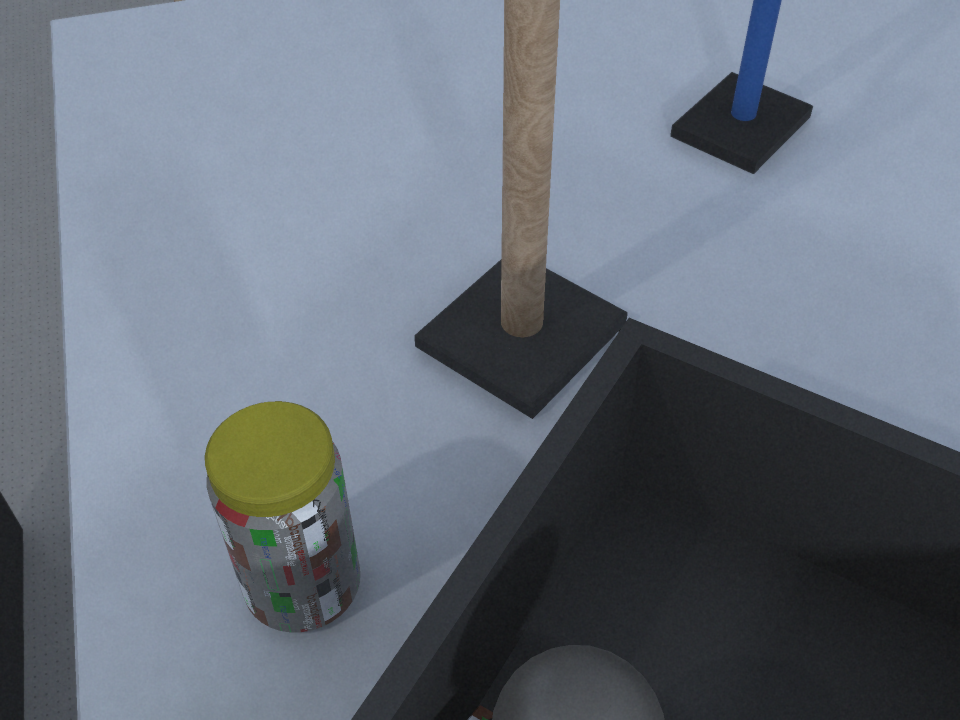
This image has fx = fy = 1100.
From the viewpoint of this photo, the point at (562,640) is 58.5 cm away.
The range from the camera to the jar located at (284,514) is 51.0 cm.
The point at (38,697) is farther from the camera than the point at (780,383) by 81.3 cm.
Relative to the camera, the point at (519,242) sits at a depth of 64.9 cm.
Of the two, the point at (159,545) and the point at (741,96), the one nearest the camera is the point at (159,545).
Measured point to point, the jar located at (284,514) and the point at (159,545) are 15.4 cm apart.
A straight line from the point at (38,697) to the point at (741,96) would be 110.1 cm long.
